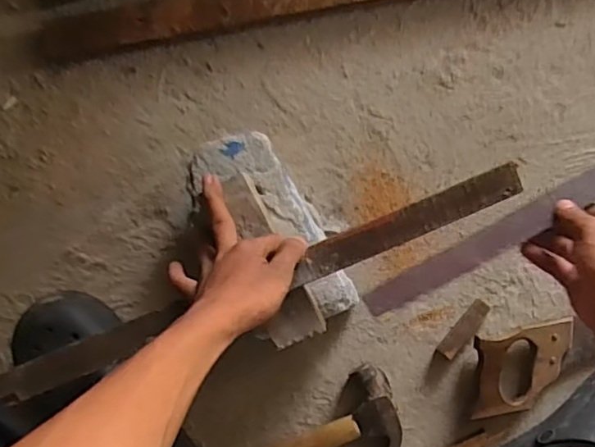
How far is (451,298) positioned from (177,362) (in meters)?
0.366

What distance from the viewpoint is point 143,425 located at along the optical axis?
1.101ft

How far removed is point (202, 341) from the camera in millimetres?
416

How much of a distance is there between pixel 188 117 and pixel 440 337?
0.381 meters

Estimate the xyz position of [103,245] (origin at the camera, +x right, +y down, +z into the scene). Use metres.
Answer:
(-0.210, 0.031, 0.687)

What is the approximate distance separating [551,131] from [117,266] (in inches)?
20.53

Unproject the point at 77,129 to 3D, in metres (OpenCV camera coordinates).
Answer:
(-0.235, -0.097, 0.704)

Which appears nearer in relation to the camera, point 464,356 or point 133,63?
point 464,356

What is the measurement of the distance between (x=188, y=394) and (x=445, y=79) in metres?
0.467

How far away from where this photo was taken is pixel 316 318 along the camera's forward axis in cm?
55.6

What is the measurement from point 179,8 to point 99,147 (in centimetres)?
17.4

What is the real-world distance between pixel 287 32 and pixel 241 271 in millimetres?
327

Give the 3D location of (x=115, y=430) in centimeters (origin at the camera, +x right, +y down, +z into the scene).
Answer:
(-9.8, 11.5, 32.0)

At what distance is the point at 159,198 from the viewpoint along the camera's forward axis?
0.688 metres

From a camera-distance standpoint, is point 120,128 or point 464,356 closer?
point 464,356

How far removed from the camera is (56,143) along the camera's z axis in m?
0.707

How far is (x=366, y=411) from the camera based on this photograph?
60.9cm

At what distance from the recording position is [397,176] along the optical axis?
2.181 ft

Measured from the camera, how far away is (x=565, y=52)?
65.7cm

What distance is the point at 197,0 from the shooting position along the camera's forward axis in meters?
0.687

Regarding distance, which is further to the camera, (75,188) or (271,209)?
(75,188)
